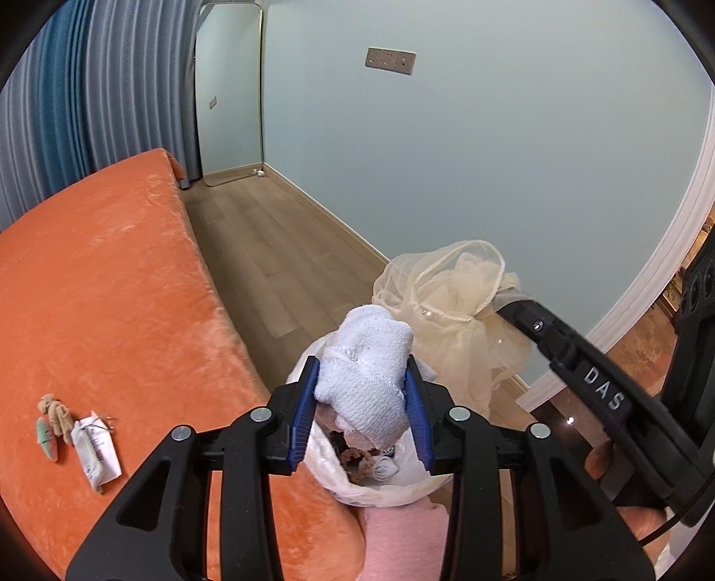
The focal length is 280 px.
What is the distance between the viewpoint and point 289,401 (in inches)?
3.44

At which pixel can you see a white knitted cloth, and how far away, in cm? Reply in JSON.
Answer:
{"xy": [364, 362], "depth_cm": 10.1}

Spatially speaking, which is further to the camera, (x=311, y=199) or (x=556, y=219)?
(x=311, y=199)

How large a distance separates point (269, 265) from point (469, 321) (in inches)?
46.84

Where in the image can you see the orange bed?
(112, 286)

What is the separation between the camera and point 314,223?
1.495 metres

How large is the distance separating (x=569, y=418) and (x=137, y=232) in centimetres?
167.8

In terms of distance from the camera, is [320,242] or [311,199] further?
[311,199]

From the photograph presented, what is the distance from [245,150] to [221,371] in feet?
6.464

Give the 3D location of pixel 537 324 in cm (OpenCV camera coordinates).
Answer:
(9.1, 1.7, 11.9)

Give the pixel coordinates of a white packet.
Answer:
[100,449]

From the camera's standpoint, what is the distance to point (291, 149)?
1.542m

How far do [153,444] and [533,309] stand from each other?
1.437 ft

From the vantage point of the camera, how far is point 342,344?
0.105 metres

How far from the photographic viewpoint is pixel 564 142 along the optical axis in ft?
1.657

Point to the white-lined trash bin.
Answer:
(389, 485)

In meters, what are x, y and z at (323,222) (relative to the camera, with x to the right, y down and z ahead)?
(-0.201, -0.388, 1.516)

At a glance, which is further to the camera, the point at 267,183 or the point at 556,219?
the point at 267,183

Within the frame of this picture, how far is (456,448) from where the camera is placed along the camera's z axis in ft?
0.212

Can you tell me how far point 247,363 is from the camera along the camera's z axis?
399 millimetres

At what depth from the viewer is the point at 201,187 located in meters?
1.669
